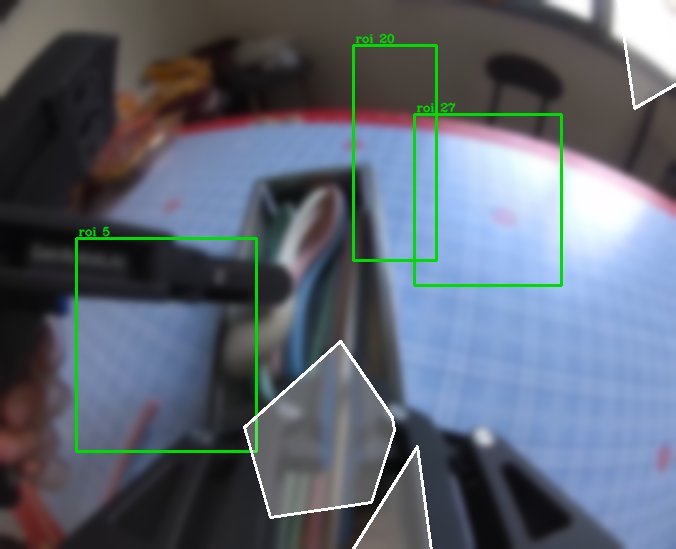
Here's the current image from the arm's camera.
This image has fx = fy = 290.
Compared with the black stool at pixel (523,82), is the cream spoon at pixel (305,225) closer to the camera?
yes
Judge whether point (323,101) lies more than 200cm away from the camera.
no
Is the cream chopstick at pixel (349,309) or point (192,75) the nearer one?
the cream chopstick at pixel (349,309)
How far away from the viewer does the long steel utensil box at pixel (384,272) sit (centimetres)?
15.2cm
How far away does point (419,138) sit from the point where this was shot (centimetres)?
30.0cm
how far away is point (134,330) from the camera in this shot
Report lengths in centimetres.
20.3cm
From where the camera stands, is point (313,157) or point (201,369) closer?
point (201,369)
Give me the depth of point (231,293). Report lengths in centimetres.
10.5cm
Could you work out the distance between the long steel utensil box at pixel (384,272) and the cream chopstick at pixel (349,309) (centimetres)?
2.9cm
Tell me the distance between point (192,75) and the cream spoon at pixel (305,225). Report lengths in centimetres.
88.5cm
